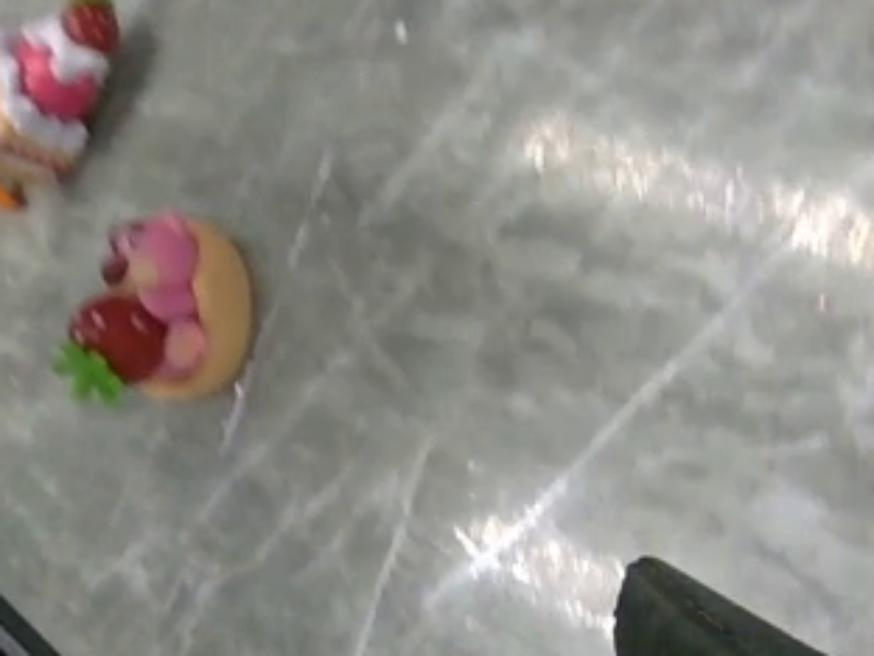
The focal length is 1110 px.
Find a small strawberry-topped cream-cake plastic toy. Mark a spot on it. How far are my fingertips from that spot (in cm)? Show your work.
Where the fingertips would meet: at (293, 580), depth ≈ 14.9 cm
Small strawberry-topped cream-cake plastic toy: at (26, 85), depth ≈ 40.6 cm
Forward = object depth - fingertip depth = 40.6 - 14.9 = 25.7 cm
Right of the fingertips ≈ -10.8 cm
Down from the fingertips ≈ -15.1 cm
Total distance = √(forward² + right² + down²) = √(25.7² + (-10.8)² + (-15.1)²) = 31.7 cm
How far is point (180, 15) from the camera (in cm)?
40.5
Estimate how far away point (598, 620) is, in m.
0.285
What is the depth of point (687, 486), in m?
0.272
